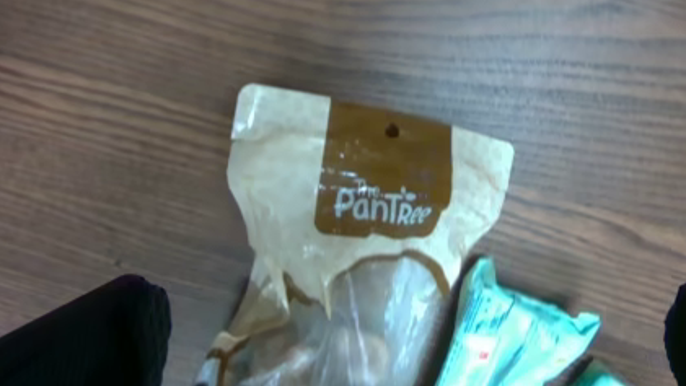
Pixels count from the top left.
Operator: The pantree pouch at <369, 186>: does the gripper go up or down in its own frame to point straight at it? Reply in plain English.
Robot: In the gripper frame, pointing straight at the pantree pouch at <369, 186> requires the gripper to move down.
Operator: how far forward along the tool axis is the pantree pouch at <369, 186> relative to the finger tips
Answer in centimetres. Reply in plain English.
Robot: Moving straight along its axis, the tool tip reaches the level of the pantree pouch at <369, 186> after 14.3 cm.
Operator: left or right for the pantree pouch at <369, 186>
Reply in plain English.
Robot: From the hand's current position, the pantree pouch at <369, 186> is to the left.
